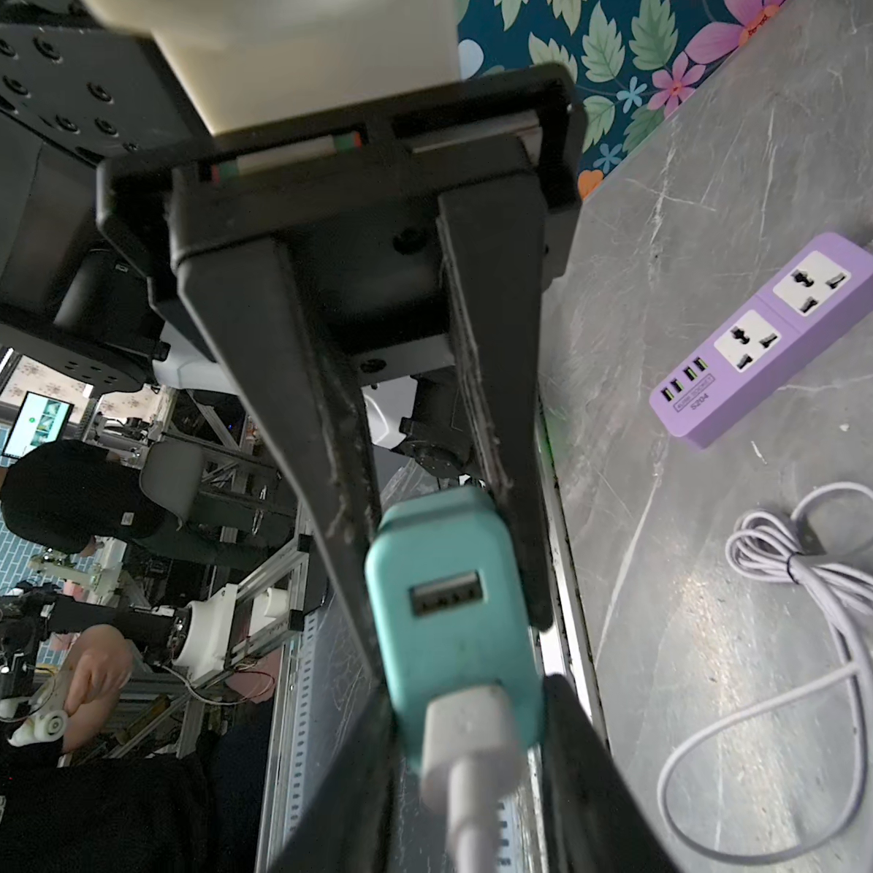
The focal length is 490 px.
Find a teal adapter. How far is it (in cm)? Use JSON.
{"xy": [440, 560], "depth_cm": 8.2}
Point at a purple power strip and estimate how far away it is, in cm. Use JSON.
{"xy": [830, 286], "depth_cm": 32.0}
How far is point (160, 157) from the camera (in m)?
0.10
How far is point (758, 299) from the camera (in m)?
0.35
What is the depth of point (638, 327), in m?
0.47
